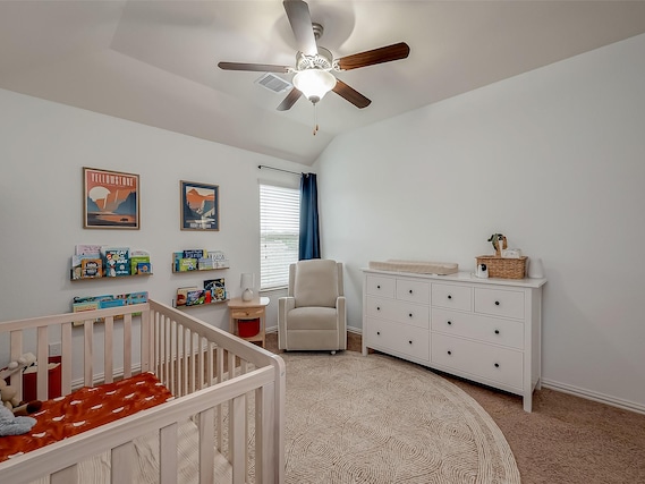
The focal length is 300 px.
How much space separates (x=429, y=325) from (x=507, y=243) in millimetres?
1008

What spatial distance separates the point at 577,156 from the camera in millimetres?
2373

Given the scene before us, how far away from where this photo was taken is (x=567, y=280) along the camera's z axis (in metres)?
2.43

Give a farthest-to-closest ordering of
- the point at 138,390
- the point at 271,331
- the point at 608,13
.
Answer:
the point at 271,331, the point at 608,13, the point at 138,390

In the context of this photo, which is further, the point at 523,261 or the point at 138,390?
the point at 523,261

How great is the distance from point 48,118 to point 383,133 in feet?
10.4

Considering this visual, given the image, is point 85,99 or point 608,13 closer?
point 608,13

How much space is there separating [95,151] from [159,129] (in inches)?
23.7

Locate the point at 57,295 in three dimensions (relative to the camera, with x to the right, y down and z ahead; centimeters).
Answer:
(-213, 43, 241)

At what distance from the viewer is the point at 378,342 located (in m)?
3.08

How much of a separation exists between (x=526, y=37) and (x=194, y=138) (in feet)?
10.00

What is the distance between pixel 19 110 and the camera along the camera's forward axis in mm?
2239

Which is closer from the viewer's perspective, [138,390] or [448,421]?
[138,390]

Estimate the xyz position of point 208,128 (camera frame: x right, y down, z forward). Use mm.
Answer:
(-1207, -1193, 3181)

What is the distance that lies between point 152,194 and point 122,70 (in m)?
1.05

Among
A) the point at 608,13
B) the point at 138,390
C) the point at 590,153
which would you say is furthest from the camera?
the point at 590,153

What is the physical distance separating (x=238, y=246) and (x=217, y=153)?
1091mm

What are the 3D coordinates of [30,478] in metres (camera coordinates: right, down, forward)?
(-0.65, 0.53, 0.66)

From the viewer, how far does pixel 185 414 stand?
892mm

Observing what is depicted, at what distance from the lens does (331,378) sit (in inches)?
104

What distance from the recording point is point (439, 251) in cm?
316

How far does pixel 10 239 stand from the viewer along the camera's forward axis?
7.25 ft

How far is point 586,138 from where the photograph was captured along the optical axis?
2.34m
